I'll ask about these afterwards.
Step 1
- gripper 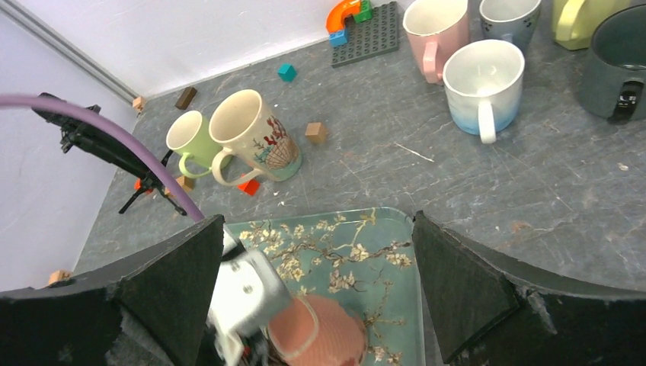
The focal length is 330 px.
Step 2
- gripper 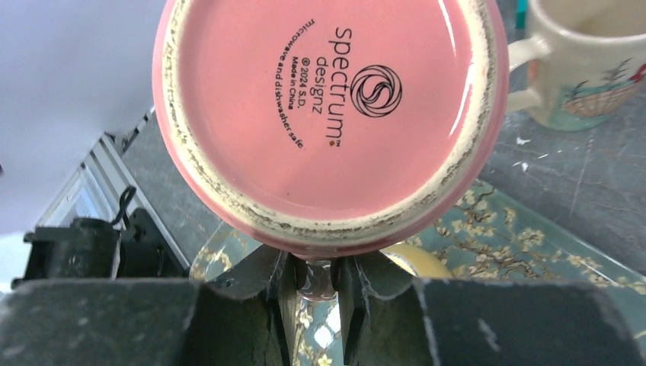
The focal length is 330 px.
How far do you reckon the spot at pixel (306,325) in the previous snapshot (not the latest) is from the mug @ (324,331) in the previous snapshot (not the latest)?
roughly 0.7 in

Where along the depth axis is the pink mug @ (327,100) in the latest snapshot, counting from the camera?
The pink mug @ (327,100) in the latest snapshot sits about 2.9 in away.

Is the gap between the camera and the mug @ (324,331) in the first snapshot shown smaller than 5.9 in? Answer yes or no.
no

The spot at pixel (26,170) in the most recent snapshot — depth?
About 22.3 in from the camera.

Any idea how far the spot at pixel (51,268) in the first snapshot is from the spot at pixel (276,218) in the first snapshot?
Close to 23.1 in.

